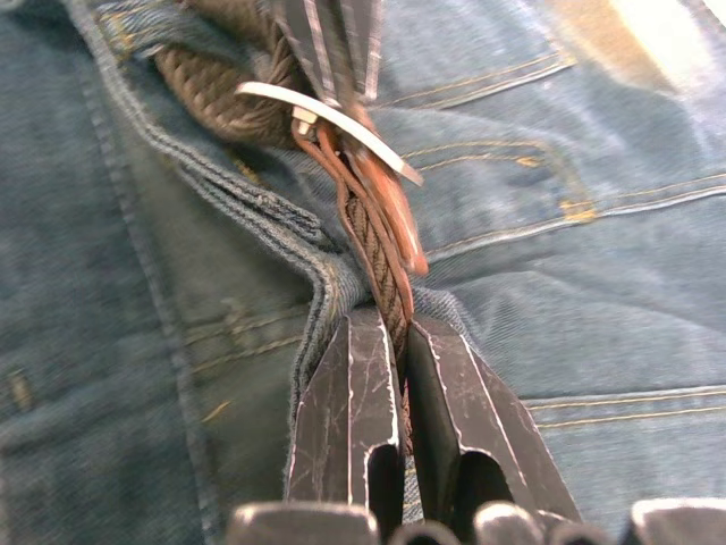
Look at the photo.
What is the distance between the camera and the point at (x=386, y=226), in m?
Roughly 0.095 m.
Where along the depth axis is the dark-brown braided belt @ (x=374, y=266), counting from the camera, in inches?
Roughly 3.7 in.
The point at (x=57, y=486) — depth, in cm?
Roughly 10.3 cm.
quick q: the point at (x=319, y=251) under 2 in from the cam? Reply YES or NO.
NO.
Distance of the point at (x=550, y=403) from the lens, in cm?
Roughly 15.6 cm.
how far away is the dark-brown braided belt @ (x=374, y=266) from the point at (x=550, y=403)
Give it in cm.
Roughly 10.1 cm.
